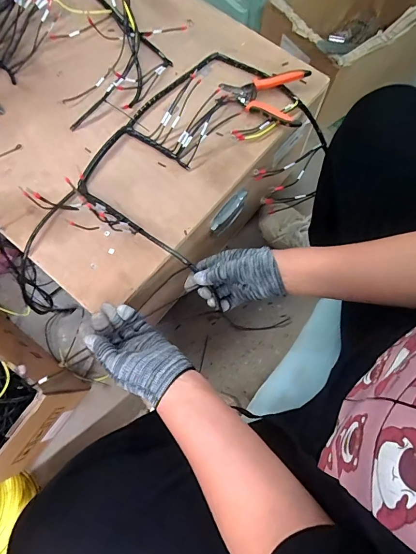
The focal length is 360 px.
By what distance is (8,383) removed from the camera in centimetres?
66.6

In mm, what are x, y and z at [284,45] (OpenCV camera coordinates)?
(175, -532, 829)

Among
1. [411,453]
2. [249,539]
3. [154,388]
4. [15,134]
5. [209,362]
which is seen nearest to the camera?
[411,453]

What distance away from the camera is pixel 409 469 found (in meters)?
0.191

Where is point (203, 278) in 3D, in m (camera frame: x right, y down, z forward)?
(-0.006, 0.002, 0.499)

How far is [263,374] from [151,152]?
1.707ft

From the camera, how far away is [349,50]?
771mm

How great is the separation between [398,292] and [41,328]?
75.9 cm

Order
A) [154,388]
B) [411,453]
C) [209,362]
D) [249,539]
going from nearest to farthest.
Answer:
[411,453], [249,539], [154,388], [209,362]

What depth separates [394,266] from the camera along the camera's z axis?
0.390 metres

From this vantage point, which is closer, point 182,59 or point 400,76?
point 182,59

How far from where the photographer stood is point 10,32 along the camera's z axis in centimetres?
68.3

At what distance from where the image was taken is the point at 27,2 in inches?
25.84

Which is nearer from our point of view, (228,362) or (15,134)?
(15,134)

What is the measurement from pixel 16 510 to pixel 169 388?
1.750 feet

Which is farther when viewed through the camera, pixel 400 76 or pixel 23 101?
pixel 400 76

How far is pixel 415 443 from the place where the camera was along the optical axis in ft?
0.643

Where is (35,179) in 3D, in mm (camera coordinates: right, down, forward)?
(-294, -166, 616)

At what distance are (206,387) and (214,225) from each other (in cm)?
35.2

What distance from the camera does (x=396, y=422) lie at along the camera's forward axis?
0.706 feet

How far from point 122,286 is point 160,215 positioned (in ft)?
0.437

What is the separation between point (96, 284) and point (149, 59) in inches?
17.69

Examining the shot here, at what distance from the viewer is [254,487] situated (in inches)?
12.73
